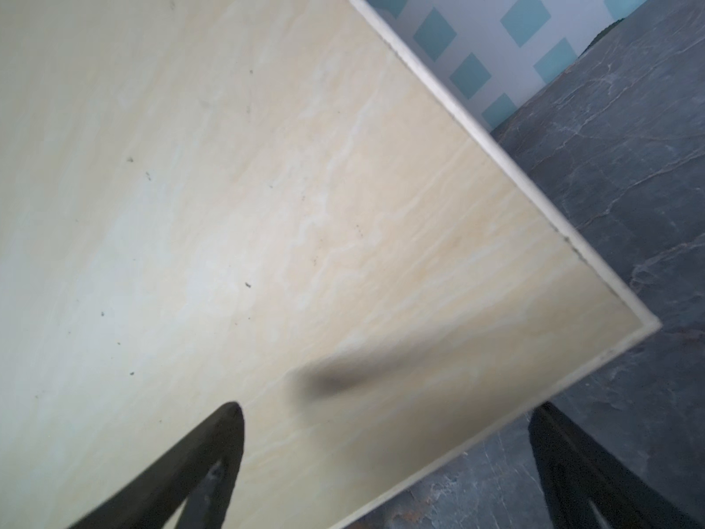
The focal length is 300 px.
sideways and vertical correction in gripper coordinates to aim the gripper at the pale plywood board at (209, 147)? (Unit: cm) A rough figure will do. Left by 6 centimeters, then up by 7 centimeters.
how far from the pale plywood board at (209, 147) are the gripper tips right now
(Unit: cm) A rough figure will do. 10 centimeters.
